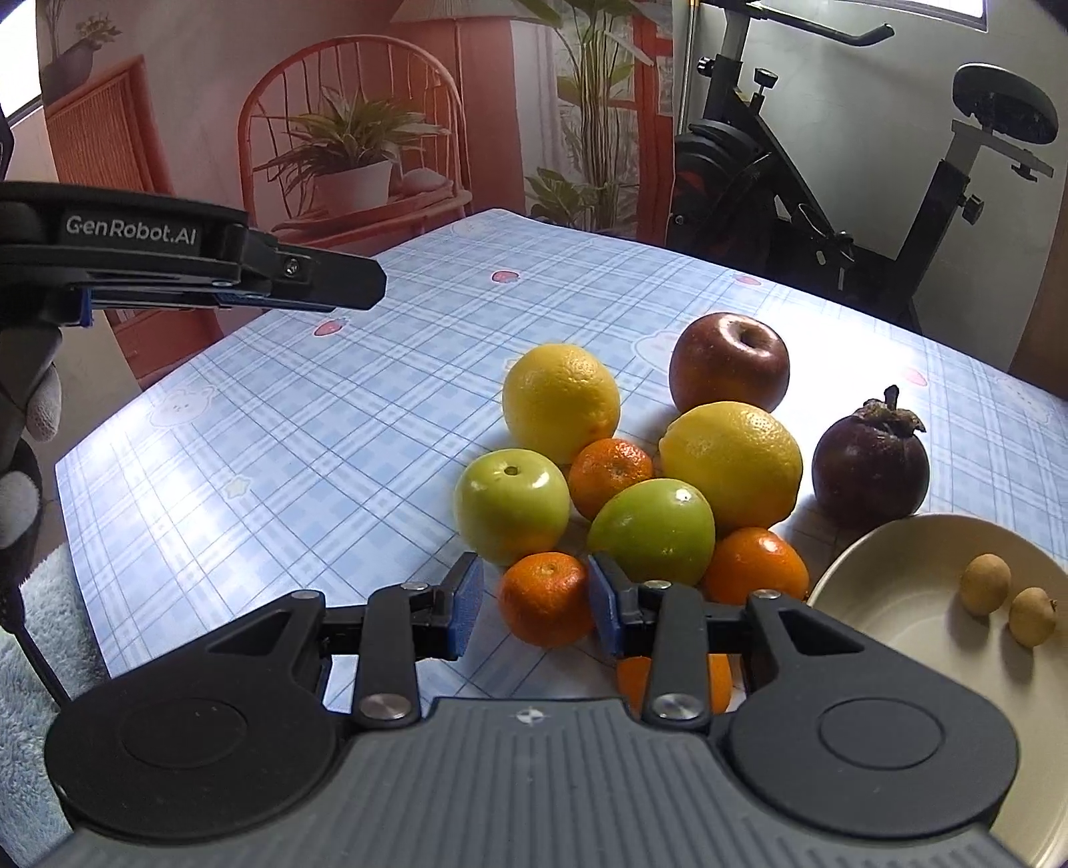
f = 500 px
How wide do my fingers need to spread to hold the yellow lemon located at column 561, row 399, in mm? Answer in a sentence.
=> The physical width of the yellow lemon located at column 561, row 399 comes out to 53 millimetres.
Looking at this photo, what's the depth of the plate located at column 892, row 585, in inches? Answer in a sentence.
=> The plate located at column 892, row 585 appears at a camera distance of 6.5 inches.
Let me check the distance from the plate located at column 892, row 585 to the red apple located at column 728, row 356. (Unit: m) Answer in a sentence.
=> The distance separating the plate located at column 892, row 585 and the red apple located at column 728, row 356 is roughly 0.130 metres.
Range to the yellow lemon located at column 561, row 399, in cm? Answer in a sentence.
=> From the viewpoint of this photo, the yellow lemon located at column 561, row 399 is 21.7 centimetres away.
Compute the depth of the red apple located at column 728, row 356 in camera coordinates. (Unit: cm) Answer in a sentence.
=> Looking through the camera, the red apple located at column 728, row 356 is about 22.2 centimetres away.
